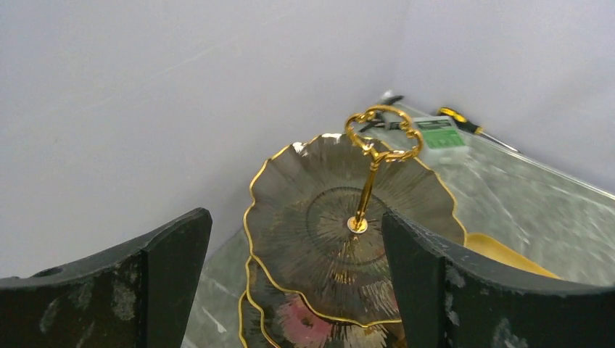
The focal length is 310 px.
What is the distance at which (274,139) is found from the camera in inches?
19.90

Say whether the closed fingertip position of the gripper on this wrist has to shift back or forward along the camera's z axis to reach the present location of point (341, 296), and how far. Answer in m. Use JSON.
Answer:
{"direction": "forward", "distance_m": 0.069}

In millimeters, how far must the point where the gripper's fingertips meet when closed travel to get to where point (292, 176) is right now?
134

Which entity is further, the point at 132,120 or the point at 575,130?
the point at 575,130

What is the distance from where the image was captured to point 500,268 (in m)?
0.078

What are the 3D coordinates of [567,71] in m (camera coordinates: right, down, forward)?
(0.464, -0.186, 0.551)

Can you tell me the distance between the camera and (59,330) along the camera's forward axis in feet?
0.197

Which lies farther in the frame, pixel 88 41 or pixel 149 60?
pixel 149 60

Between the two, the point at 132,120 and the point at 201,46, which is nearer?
the point at 132,120

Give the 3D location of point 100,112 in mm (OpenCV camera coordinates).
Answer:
(-179, -56, 269)

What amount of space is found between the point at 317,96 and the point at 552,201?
47.2 centimetres

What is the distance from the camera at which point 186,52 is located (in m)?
0.309

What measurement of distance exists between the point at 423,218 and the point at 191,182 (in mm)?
284

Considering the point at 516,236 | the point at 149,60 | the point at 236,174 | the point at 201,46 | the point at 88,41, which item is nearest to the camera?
the point at 88,41

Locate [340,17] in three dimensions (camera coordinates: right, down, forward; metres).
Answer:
(0.053, -0.249, 0.488)

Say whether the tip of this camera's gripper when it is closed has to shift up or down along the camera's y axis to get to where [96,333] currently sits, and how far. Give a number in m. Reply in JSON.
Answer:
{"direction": "down", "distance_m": 0.018}

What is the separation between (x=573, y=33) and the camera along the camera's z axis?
1.695 feet

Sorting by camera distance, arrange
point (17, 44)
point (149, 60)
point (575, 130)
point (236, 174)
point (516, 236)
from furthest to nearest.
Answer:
point (575, 130), point (516, 236), point (236, 174), point (149, 60), point (17, 44)

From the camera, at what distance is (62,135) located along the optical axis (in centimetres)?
25.4

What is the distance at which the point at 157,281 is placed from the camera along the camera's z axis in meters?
0.097

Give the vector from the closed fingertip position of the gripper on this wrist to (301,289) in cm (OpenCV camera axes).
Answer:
(0.2, 6.2, 6.8)

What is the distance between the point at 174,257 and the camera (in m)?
0.109

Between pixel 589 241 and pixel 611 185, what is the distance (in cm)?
18.8

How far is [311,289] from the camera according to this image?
0.220m

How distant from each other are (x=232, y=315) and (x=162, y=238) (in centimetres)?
37.8

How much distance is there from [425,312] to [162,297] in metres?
0.083

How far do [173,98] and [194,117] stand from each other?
3.9cm
